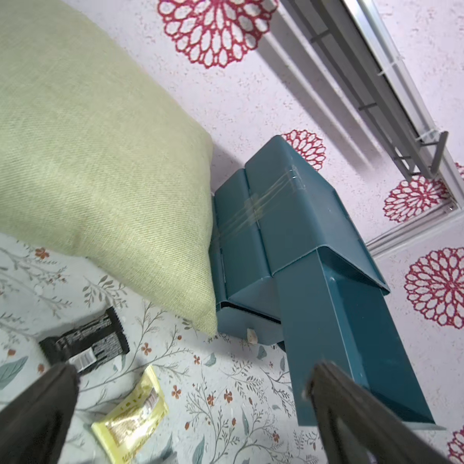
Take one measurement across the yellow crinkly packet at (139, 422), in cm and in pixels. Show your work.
True size ≈ 4.1 cm
Opposite edges: (120, 403), (151, 434)
Apparent size = √((151 - 120)² + (434 - 403)²) = 44 px
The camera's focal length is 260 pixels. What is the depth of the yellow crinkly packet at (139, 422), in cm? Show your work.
Distance from the camera = focal length × true size / apparent size = 260 × 4.1 / 44 = 24.2 cm
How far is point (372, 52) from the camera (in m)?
0.40
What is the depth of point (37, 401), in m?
0.07
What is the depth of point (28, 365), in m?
0.24
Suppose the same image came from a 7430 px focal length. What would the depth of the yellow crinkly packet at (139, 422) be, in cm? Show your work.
Distance from the camera = focal length × true size / apparent size = 7430 × 4.1 / 44 = 692.3 cm
